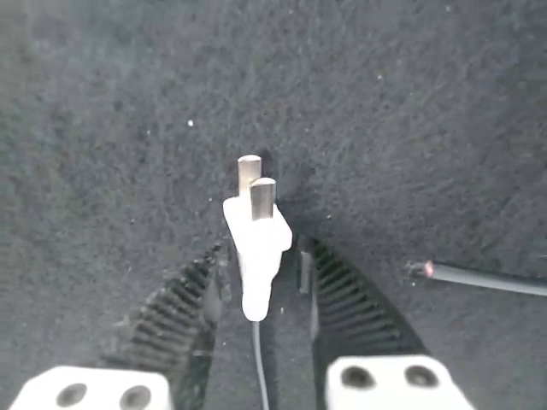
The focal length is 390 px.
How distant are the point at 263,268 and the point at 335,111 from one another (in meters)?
0.05

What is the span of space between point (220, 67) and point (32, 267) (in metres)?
0.09

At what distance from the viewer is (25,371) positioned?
14.6cm

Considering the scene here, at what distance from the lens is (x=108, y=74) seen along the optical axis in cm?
10.2

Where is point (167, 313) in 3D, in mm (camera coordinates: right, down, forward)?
(-24, 27, 92)

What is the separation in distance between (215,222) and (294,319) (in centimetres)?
4.5

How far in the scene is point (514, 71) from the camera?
100 millimetres

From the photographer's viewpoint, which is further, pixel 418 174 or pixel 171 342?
pixel 418 174

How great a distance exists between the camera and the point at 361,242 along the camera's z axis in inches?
4.74

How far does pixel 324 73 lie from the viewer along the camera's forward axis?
0.10 meters

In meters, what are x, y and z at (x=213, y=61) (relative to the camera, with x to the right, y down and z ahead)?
(-0.014, -0.035, 0.100)

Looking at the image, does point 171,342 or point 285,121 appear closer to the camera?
point 171,342

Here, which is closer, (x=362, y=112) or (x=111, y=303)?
(x=362, y=112)

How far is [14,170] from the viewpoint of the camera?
113 mm

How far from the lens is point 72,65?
101 millimetres

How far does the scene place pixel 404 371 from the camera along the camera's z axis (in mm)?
76

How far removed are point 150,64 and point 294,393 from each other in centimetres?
12.5
